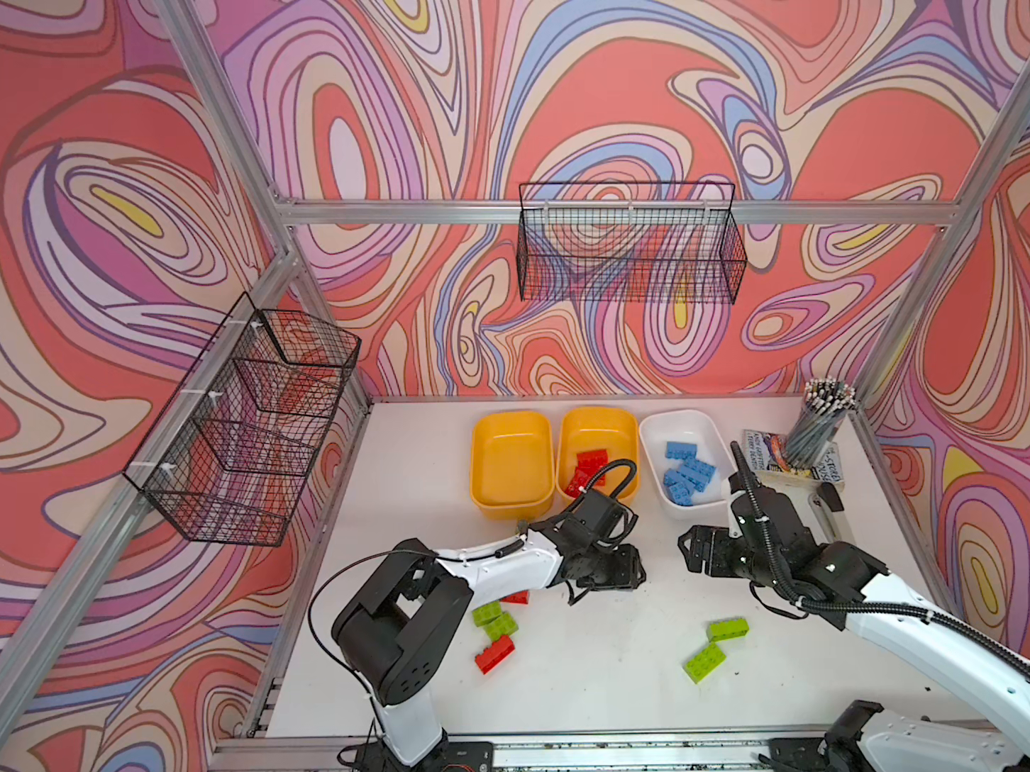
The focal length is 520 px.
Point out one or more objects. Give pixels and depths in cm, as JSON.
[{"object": "blue lego", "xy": [672, 447], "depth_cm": 111.2}, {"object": "green lego right small", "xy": [735, 627], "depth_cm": 86.5}, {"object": "red lego", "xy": [492, 656], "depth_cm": 82.6}, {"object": "green lego", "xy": [700, 668], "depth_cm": 83.3}, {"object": "cup of pencils", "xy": [828, 400], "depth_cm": 96.6}, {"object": "green lego", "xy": [504, 625], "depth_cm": 87.0}]
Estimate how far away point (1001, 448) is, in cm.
84.5
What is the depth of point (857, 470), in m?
1.117
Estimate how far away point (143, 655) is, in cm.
65.2
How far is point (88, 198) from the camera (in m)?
0.590
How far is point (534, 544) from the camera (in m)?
0.626
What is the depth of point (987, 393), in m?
0.880
